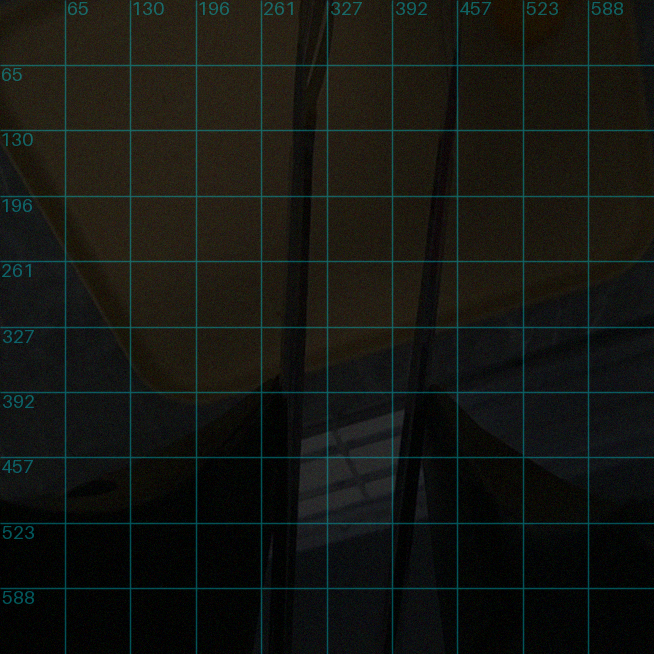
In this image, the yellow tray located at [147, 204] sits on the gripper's left.
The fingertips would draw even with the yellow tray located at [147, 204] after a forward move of 15.2 cm.
